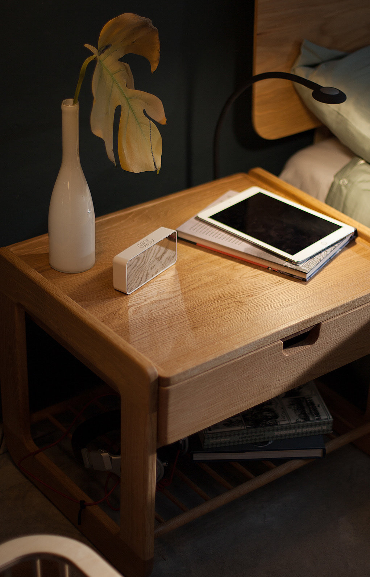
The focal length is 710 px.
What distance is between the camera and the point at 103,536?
52.4 inches

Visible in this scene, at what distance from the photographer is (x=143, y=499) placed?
1.18m

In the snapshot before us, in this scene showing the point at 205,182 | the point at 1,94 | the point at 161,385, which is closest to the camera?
the point at 161,385

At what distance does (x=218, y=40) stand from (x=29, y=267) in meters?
0.71

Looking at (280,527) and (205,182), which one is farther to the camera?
(205,182)

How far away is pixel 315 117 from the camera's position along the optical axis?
6.05ft

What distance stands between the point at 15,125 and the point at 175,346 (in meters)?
0.59

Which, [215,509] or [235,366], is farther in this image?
[215,509]

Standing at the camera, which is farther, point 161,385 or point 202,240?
point 202,240

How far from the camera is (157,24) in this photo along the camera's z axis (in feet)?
4.99

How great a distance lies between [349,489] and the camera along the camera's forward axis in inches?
59.8

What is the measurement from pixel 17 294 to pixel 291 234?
54 centimetres

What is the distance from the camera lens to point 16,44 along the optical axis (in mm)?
1355

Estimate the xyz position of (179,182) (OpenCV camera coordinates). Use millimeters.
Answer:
(-14, -259, 1741)

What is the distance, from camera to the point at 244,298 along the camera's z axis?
1262 mm

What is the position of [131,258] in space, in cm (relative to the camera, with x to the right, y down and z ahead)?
(-9, -5, 121)

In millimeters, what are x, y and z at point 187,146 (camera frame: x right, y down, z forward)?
(6, -339, 1701)

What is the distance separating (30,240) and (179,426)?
50 cm

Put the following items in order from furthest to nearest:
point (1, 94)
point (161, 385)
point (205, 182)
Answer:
point (205, 182) > point (1, 94) > point (161, 385)

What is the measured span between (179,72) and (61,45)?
30 centimetres

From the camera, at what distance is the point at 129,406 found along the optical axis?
1.13 meters

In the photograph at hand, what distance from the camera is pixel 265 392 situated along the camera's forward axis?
1.23 metres

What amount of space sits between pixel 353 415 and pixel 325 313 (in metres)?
0.52
